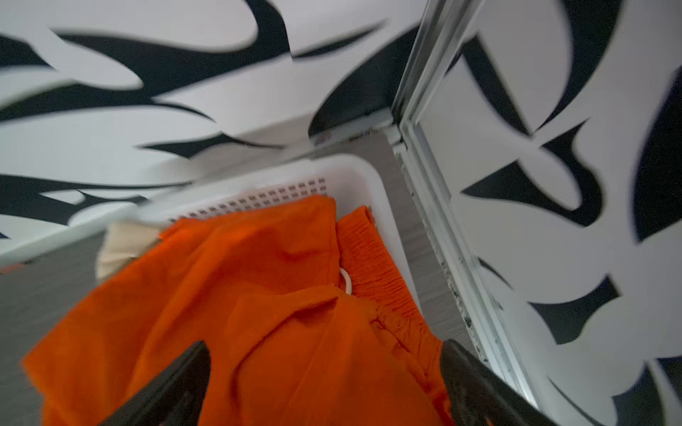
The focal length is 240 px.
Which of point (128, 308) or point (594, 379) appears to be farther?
point (594, 379)

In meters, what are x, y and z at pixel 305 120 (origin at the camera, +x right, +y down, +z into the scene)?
(-0.028, -0.115, 0.309)

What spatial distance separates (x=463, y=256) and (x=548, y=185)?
0.163 m

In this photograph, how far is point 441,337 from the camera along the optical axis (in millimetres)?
293

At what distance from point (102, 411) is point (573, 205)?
1.279 feet

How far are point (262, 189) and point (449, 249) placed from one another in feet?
0.923

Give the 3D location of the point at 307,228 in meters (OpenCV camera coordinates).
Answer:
(-0.019, 0.012, 0.231)

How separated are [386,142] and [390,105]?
0.054 metres

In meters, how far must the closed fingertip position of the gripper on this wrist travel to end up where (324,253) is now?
0.132

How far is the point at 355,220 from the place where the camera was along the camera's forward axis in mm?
230

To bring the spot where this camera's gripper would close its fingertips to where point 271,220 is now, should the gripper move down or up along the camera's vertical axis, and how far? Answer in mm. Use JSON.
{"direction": "up", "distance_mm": 45}

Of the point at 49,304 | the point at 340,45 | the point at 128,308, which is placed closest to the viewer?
the point at 128,308

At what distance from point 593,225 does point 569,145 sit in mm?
63

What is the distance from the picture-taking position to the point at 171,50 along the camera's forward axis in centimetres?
18.4

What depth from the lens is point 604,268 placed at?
0.192 m

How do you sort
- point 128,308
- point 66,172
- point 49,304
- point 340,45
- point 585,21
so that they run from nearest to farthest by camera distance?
point 585,21 < point 128,308 < point 340,45 < point 66,172 < point 49,304

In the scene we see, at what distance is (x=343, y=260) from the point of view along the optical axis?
22.8 centimetres

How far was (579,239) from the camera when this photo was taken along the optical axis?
0.203 meters

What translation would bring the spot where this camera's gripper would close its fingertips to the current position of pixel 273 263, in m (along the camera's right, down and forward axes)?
(-0.048, -0.009, 0.126)

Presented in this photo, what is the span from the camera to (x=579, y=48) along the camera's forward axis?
0.165 m

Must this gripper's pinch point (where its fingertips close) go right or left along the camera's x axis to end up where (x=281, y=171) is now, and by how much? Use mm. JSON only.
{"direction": "left", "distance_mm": 44}

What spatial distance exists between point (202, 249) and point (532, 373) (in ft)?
1.407

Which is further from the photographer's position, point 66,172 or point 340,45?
point 66,172

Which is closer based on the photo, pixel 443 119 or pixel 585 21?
pixel 585 21

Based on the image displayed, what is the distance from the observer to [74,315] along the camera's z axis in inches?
7.45

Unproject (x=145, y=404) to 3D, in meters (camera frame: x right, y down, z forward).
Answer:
(-0.047, 0.047, 0.063)

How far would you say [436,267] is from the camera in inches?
12.23
